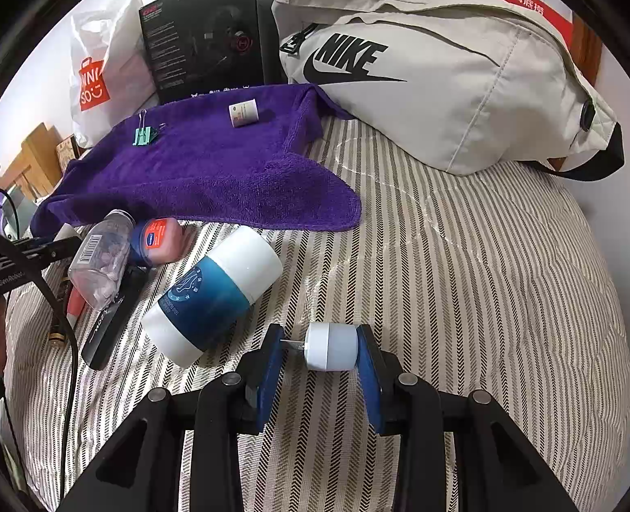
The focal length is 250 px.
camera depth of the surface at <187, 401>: 0.06 m.
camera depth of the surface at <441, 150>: 0.19 m.
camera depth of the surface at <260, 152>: 0.22 m.
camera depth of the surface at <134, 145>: 0.27 m.
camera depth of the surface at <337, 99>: 0.24 m.
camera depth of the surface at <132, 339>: 0.12 m.
